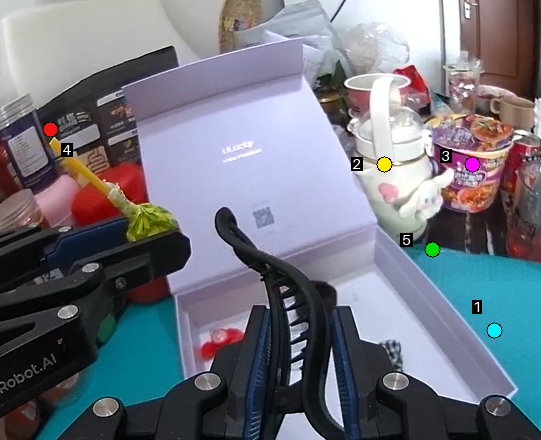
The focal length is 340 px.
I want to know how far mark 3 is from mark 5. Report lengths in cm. 12.5
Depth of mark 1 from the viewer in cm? 26.0
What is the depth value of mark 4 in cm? 37.8
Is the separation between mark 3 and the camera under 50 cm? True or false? True
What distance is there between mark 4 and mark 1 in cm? 57.1
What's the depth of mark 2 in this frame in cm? 33.7
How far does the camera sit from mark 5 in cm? 36.3
